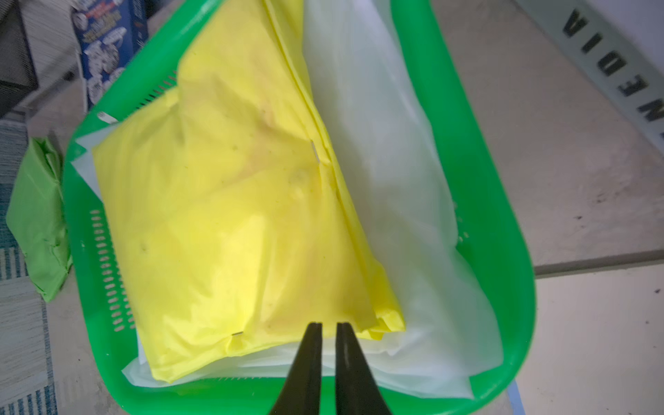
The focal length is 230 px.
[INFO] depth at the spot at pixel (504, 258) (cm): 9.7
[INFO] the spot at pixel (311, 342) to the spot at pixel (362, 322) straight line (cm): 3.2
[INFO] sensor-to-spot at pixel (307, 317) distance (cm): 11.8
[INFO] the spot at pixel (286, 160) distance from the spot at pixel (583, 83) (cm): 20.0
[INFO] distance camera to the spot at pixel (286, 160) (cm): 12.2
